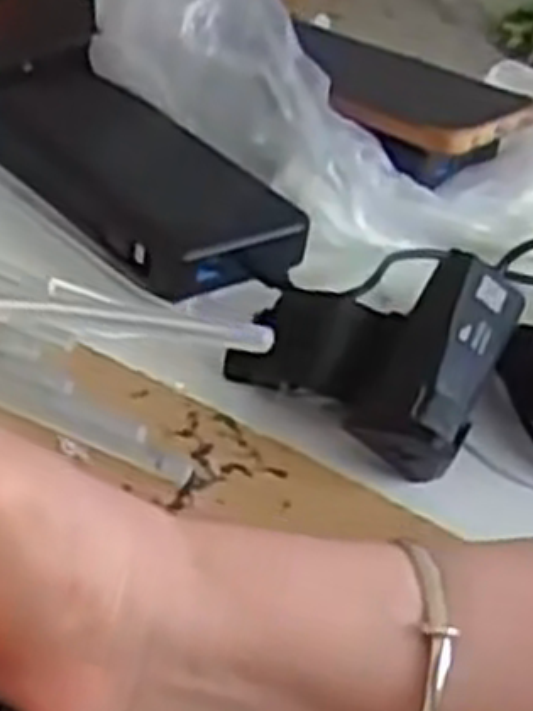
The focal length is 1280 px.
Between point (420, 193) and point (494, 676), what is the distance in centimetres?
28.5

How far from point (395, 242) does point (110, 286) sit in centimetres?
12.2

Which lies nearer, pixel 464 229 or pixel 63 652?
pixel 63 652

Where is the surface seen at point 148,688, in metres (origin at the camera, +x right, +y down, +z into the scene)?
(-0.025, 0.071, 0.270)

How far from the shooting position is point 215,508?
0.41 metres

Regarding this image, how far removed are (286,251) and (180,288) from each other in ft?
0.16

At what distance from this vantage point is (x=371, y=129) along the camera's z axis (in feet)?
1.80

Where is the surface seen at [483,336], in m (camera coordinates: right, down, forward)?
(0.071, -0.006, 0.426)

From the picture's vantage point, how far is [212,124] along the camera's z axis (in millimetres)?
558

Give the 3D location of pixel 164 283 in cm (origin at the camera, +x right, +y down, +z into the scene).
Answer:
(-3.9, -2.7, 49.2)

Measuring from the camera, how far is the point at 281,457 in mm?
426

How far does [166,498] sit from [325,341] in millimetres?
87

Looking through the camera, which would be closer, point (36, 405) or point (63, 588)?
point (63, 588)

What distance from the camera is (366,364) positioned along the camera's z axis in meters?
0.45

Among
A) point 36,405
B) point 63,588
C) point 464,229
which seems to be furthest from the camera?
point 464,229

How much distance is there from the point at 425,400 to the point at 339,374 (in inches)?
1.87

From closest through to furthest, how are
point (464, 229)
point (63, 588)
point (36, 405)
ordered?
point (63, 588), point (36, 405), point (464, 229)

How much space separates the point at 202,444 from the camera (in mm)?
426

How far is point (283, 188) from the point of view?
21.15 inches

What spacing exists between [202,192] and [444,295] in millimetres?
149

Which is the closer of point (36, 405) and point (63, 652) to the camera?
point (63, 652)

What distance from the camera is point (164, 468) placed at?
411 millimetres

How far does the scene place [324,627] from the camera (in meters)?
0.28
